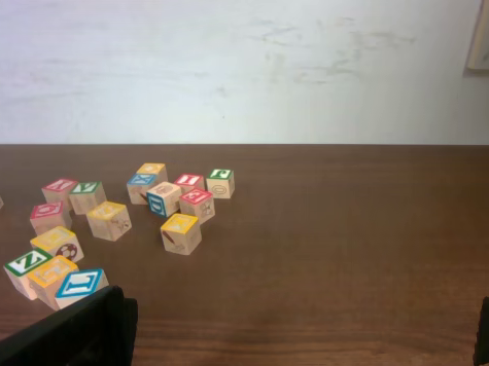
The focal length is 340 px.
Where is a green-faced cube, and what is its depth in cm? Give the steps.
Pixel: (24, 263)
Endpoints: (17, 289), (32, 250)
Apparent size = √((32 − 17)² + (289 − 250)²) = 42 px
Real size ≈ 3.7 cm
Depth = focal length × real size ÷ apparent size = 340 × 3.7 ÷ 42 = 30.0 cm
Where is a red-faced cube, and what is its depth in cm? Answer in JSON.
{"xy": [49, 216], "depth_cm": 36.6}
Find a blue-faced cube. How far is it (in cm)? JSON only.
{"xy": [83, 282], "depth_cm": 28.3}
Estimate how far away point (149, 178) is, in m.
0.44
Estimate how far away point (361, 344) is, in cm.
26.9
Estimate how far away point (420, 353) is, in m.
0.26
